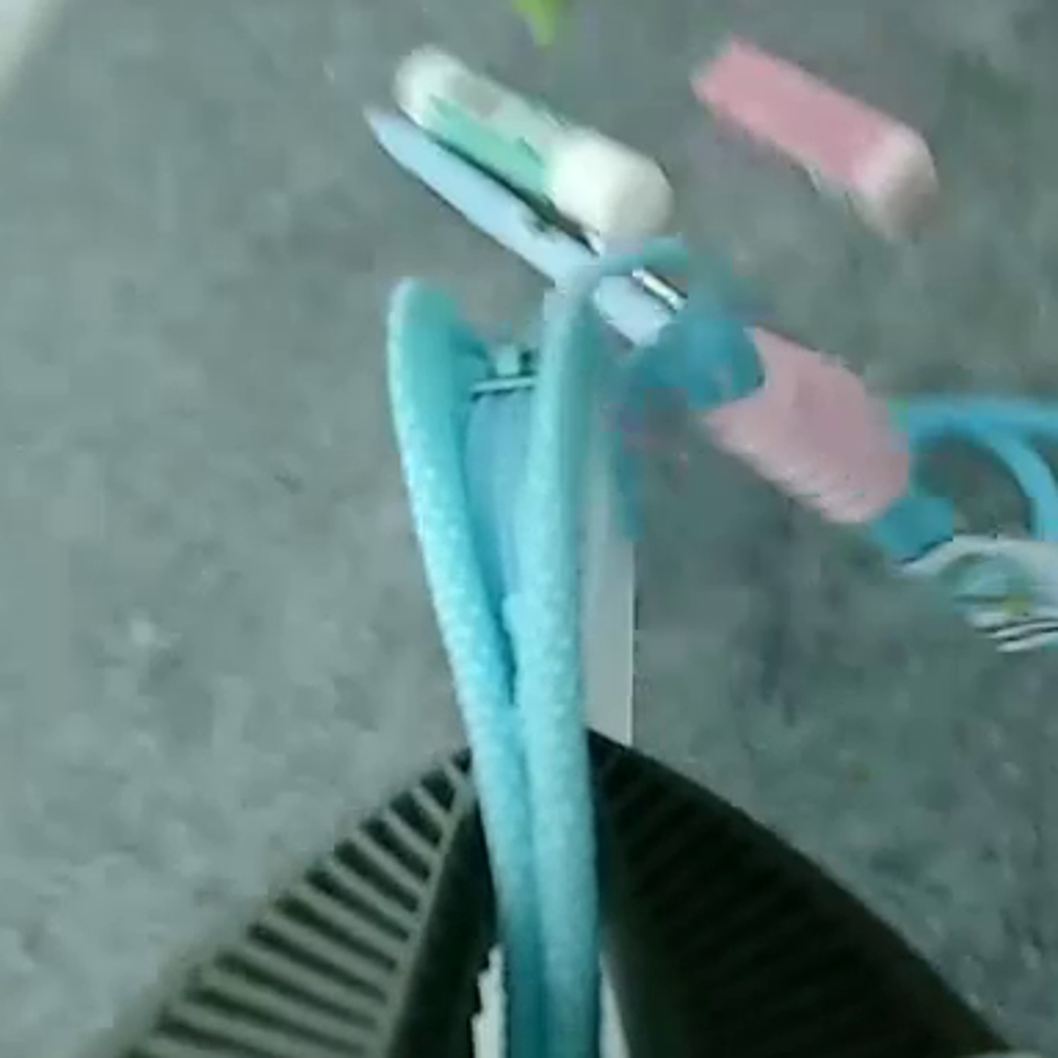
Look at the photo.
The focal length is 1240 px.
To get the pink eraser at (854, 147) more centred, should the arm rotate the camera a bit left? no
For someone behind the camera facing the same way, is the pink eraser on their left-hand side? no
